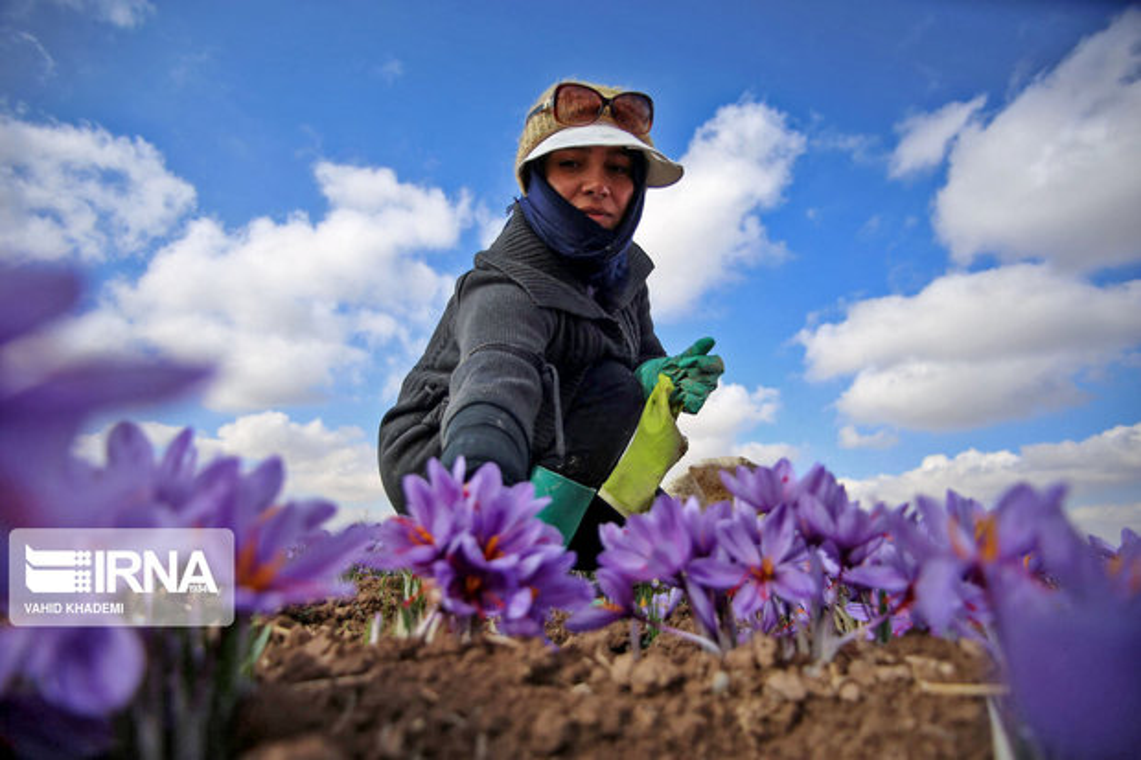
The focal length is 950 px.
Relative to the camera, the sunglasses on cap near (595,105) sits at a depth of 147 centimeters.
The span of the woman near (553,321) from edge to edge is 42 centimeters.
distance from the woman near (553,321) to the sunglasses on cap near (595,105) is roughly 36 centimeters
